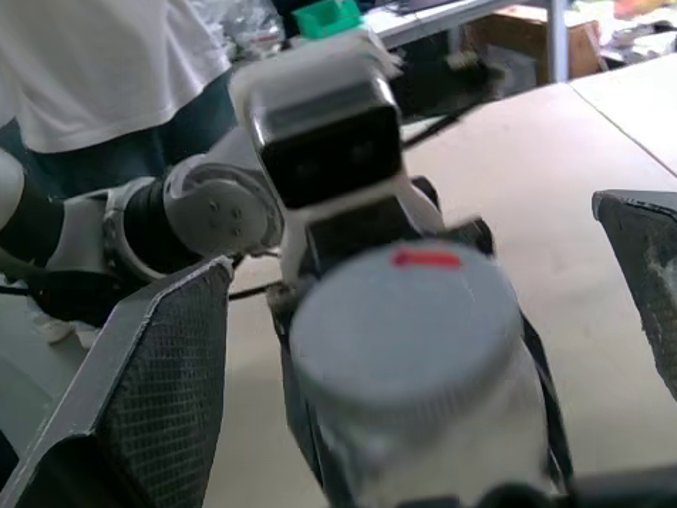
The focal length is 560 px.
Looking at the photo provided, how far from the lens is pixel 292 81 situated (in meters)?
0.165

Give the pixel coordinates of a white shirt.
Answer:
[70,9]

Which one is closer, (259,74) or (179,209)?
(259,74)

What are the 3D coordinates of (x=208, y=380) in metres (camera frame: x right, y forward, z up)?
(-0.020, 0.091, -0.020)

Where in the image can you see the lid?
[410, 322]

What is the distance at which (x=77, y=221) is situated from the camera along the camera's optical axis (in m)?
0.340

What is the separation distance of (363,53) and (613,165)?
0.389m

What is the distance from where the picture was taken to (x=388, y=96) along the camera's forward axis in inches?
6.30

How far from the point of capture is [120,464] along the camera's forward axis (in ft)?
0.221

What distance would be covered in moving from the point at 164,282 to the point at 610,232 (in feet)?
0.251

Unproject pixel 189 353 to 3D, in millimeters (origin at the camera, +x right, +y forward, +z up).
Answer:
(-22, 86, -15)

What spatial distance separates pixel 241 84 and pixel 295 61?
0.020 meters

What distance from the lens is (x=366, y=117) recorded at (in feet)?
0.521

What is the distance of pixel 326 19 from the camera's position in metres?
1.443

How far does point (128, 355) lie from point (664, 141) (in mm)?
530

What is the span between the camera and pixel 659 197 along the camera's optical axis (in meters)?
0.084

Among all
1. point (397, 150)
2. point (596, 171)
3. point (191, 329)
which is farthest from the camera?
point (596, 171)

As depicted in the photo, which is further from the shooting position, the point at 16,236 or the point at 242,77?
the point at 16,236

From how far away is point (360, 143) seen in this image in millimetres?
167
